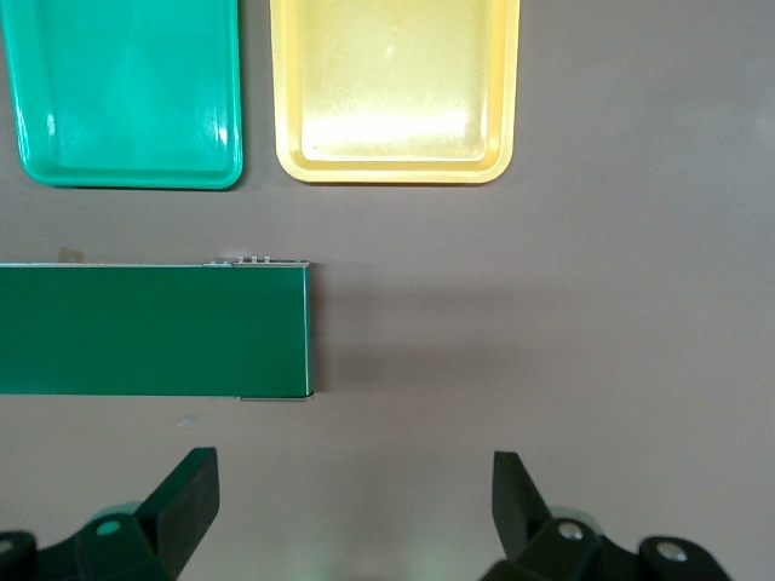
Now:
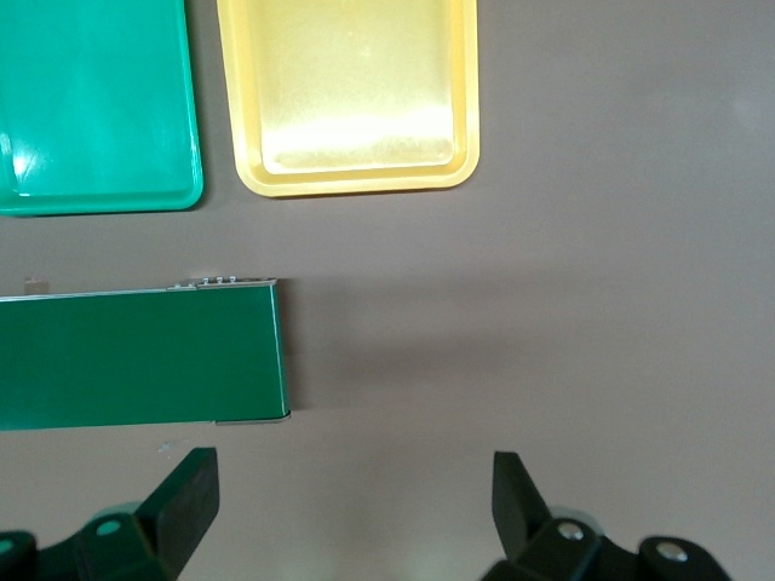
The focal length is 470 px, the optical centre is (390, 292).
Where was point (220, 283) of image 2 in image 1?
[255, 263]
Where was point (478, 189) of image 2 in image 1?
[508, 187]
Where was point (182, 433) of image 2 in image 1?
[202, 408]
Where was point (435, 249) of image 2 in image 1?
[462, 243]
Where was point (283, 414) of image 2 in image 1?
[307, 394]
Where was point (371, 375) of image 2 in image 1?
[391, 362]
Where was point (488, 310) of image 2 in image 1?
[509, 305]
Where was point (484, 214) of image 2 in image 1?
[512, 212]
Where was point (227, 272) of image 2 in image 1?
[260, 253]
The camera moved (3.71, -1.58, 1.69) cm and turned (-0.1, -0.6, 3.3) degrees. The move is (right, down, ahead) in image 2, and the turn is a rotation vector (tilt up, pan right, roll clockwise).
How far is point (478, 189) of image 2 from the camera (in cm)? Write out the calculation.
In image 1: (508, 187)
Lens distortion: small
Corrected for the turn = (508, 187) rotated by (0.1, 0.6, -3.3) degrees = (507, 179)
Shift in x = 507 - 478 = 29 px
Pixels from centre = 507 - 390 = 117 px
Depth = (focal length * move right - pixels from centre * move ahead) / shift = (470 * 3.71 - 117 * 1.69) / 29 = (1743.7 - 197.73) / 29 = 1545.97 / 29 = 53.3 cm
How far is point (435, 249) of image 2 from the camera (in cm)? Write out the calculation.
In image 1: (462, 243)
Lens distortion: small
Corrected for the turn = (462, 243) rotated by (0.1, 0.6, -3.3) degrees = (464, 238)
Shift in x = 464 - 435 = 29 px
Pixels from centre = 464 - 390 = 74 px
Depth = (focal length * move right - pixels from centre * move ahead) / shift = (470 * 3.71 - 74 * 1.69) / 29 = (1743.7 - 125.06) / 29 = 1618.64 / 29 = 55.8 cm
